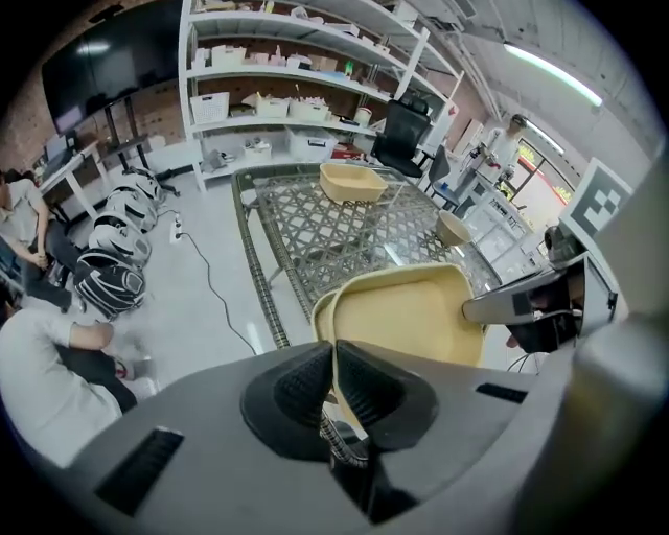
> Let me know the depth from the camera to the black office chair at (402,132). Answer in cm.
Approximately 131.2 cm.
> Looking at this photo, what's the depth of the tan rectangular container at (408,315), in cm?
14.9 cm, roughly.
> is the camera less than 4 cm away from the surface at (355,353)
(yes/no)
No
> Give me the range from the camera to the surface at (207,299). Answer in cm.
That's 72.8 cm.
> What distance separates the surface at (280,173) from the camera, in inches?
Approximately 14.8 in.
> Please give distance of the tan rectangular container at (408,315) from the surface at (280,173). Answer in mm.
Estimated: 428 mm.
